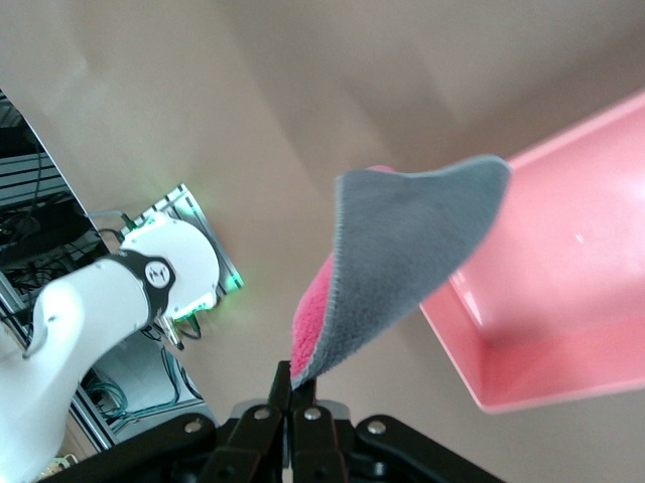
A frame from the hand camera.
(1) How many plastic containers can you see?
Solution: Just one.
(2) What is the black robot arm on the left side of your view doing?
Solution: That arm is mostly white, not black.
(3) What's the depth of the bin at 585,252 in this frame? In mm, please.
Solution: 426 mm
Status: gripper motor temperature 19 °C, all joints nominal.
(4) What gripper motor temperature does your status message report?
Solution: 19 °C
(5) Range to the cloth at 403,252? In mm, please.
Solution: 179 mm
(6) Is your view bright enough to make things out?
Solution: Yes, the scene is well lit and the main objects are easy to see.
